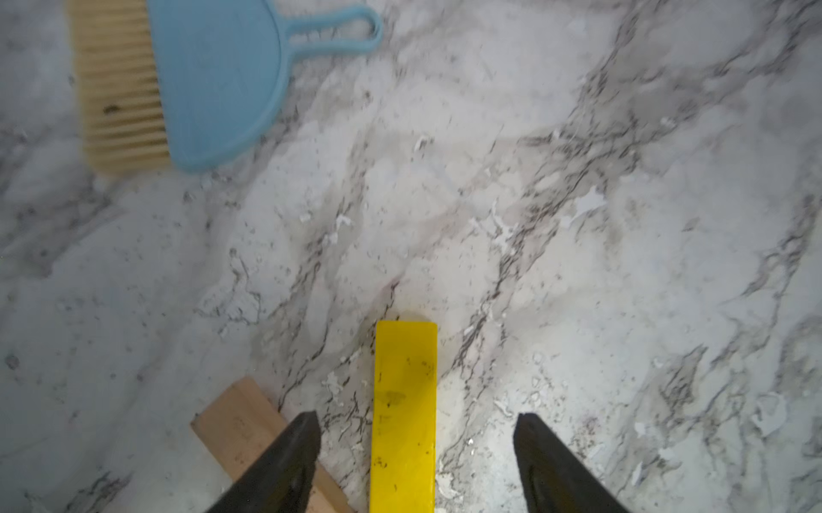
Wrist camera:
Prompt: Verify: TCP axis passes within 1.6 centimeters of the yellow block at pixel 403,414. Write 1 for yes and 0 for no.
Response: 0

Prompt: How should I move — left/right, up/down — so the gripper aims at the long tan block at pixel 236,426?
Response: 8.1 centimeters to the left and 3.2 centimeters down to line up with the long tan block at pixel 236,426.

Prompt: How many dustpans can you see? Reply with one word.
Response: One

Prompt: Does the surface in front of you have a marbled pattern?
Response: Yes, it does.

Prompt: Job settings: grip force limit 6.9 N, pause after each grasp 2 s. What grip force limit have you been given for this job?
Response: 6.9 N

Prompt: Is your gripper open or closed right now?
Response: Your gripper is open.

